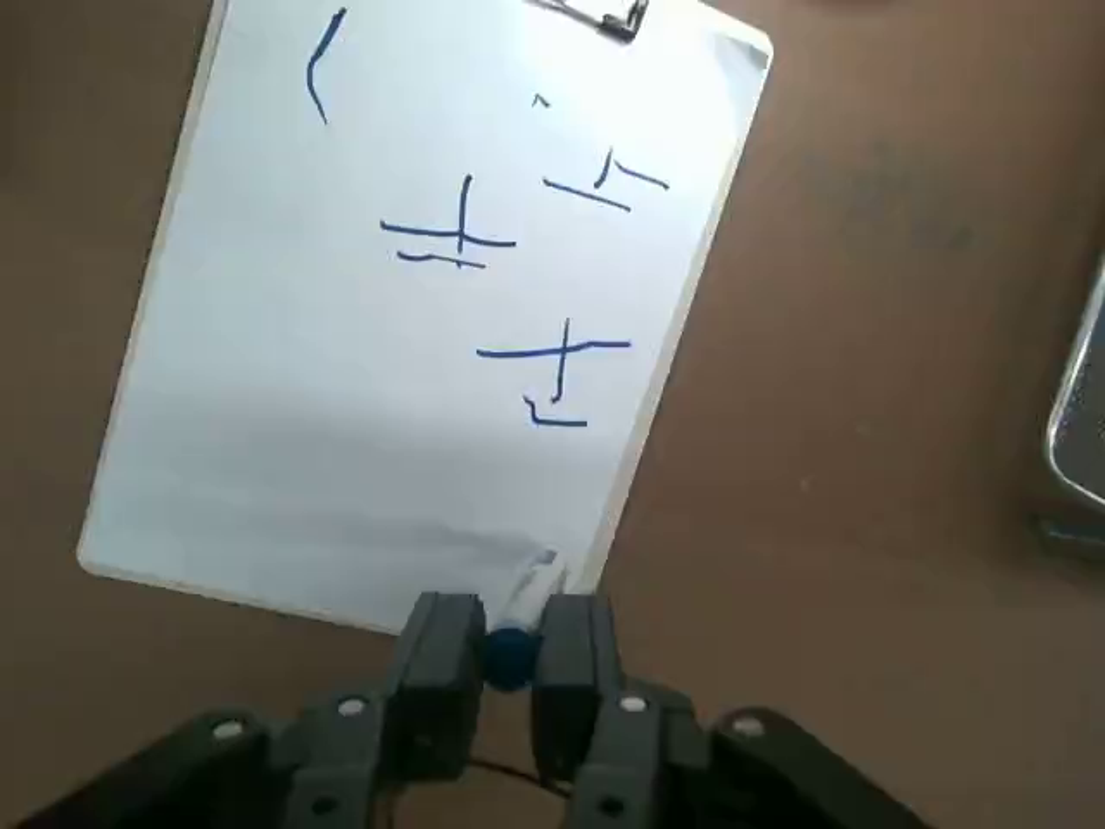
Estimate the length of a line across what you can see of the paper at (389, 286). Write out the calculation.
Physical size ≈ 22.1 cm
Edge pixels: (159, 228), (671, 357)
Size in the image = √((671 − 159)² + (357 − 228)²) = 528 px
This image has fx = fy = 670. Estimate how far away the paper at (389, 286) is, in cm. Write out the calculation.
Depth = focal length × physical size ÷ size in the image = 670 × 22.1 ÷ 528 = 28.0 cm
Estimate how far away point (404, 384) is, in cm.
28.9
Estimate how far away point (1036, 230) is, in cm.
33.8
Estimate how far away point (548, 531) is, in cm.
31.3
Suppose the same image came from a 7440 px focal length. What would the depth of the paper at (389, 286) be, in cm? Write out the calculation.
Depth = focal length × physical size ÷ size in the image = 7440 × 22.1 ÷ 528 = 311.4 cm
